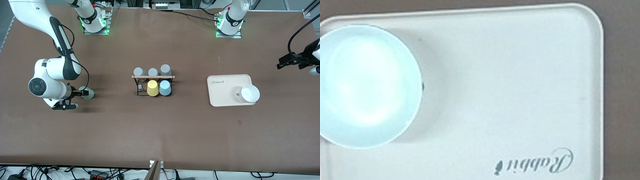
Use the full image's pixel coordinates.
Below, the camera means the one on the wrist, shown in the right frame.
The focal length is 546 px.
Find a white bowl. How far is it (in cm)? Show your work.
Location: (361, 83)
Opposite edges: (359, 25), (359, 148)
Span in pixels = 148 − 25 = 123 px
Physical span ≈ 12.0 cm
Depth = focal length × physical span ÷ span in pixels = 546 × 12.0 ÷ 123 = 53.3 cm
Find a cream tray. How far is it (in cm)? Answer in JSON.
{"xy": [519, 89], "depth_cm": 57.7}
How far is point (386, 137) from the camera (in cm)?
53.5
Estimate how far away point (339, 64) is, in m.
0.545
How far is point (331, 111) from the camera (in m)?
0.547
